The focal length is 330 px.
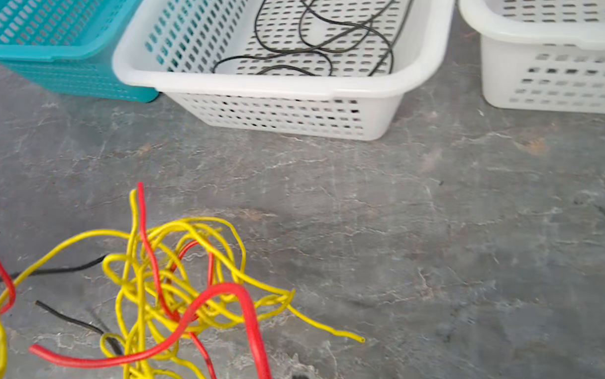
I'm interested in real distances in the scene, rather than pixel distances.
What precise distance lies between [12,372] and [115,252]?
0.132 metres

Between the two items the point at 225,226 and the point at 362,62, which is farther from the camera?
the point at 362,62

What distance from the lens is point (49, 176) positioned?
39.2 centimetres

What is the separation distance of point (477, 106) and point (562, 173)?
3.27 inches

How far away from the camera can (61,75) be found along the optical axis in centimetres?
38.2

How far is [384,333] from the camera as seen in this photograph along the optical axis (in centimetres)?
24.0

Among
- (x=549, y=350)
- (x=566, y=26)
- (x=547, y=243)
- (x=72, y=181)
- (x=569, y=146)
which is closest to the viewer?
(x=566, y=26)

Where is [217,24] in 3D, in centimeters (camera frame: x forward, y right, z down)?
(38.2, -9.8, -17.5)

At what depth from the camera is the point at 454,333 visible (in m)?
0.232

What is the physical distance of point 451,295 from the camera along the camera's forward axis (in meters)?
0.243

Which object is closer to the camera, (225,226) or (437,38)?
(437,38)

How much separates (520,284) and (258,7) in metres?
0.399

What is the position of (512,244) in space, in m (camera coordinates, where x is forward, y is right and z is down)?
(0.251, 0.152, 0.038)

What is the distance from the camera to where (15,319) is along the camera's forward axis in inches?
12.16

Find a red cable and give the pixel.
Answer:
(244, 301)

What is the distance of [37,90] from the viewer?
0.482m

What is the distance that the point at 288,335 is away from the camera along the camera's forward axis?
0.252 meters

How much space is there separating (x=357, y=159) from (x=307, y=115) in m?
0.064
